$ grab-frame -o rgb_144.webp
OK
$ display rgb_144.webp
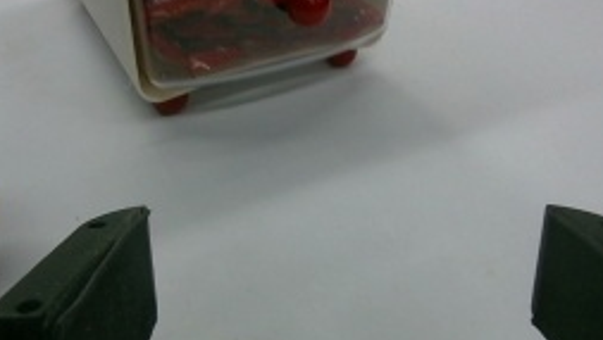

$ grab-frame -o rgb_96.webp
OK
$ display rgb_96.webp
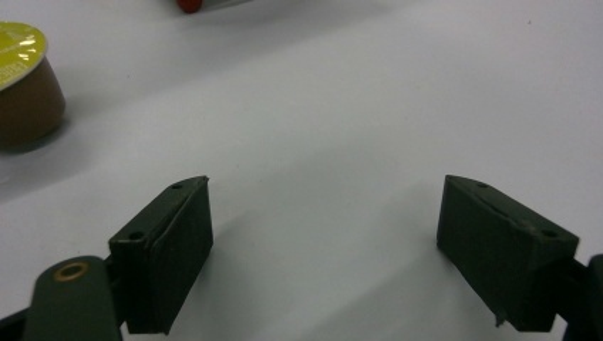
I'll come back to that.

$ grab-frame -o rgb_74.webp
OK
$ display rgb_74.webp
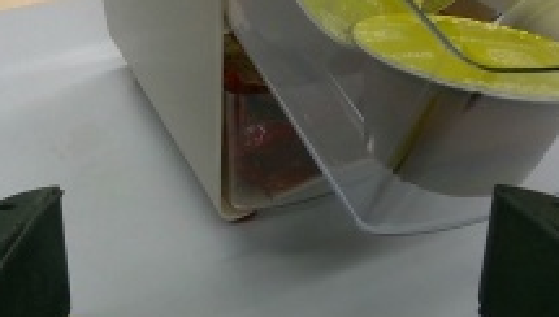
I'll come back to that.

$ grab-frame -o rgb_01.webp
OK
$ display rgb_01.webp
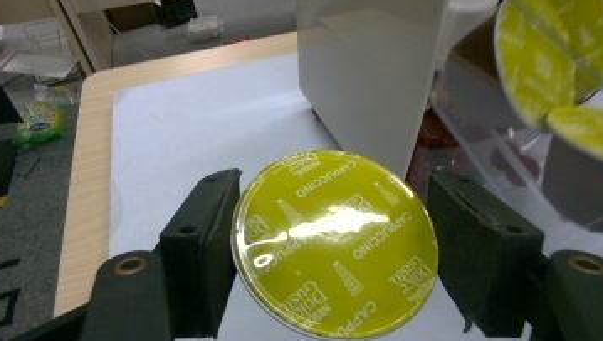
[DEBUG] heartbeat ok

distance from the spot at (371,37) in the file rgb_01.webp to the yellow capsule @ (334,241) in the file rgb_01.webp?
12.9 centimeters.
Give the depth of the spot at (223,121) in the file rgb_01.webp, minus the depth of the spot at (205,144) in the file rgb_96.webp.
19.6 centimeters.
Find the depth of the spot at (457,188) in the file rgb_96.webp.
8.0 centimeters.
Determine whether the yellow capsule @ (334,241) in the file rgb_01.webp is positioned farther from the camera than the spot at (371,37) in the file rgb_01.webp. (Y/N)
N.
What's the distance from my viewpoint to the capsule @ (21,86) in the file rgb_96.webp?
10.4 centimeters.
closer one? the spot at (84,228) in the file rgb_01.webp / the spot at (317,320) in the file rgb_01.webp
The spot at (317,320) in the file rgb_01.webp.
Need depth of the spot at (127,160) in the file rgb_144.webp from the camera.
20.8 centimeters.
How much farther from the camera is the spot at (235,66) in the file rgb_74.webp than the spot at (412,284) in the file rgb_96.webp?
8.7 centimeters.
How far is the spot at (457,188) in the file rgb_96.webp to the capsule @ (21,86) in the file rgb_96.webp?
14.2 centimeters.
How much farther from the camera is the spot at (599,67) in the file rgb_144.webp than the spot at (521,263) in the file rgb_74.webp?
20.3 centimeters.
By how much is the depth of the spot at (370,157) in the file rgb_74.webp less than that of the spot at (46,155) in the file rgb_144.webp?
6.7 centimeters.
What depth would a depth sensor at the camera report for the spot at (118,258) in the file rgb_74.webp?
23.1 centimeters.
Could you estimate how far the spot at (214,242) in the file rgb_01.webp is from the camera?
7.5 centimeters.
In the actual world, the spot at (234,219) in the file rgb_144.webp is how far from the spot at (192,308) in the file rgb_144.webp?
4.0 centimeters.
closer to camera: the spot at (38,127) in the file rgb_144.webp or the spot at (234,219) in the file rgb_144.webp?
The spot at (234,219) in the file rgb_144.webp.
